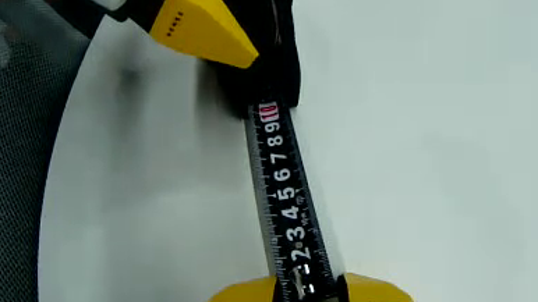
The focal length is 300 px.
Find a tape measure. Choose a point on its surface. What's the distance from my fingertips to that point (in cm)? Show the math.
Where the fingertips would meet: pixel (321, 272), depth: about 12.5 cm
Tape measure: pixel (290, 228), depth: about 12.7 cm
Forward = object depth - fingertip depth = 12.7 - 12.5 = 0.2 cm
Right of the fingertips: about -1.4 cm
Down from the fingertips: about -2.1 cm
Total distance = sqrt(forward^2 + right^2 + down^2) = sqrt(0.2^2 + (-1.4)^2 + (-2.1)^2) = 2.5 cm
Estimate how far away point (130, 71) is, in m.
0.208
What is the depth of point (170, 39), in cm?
11.2
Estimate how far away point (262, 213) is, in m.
0.144
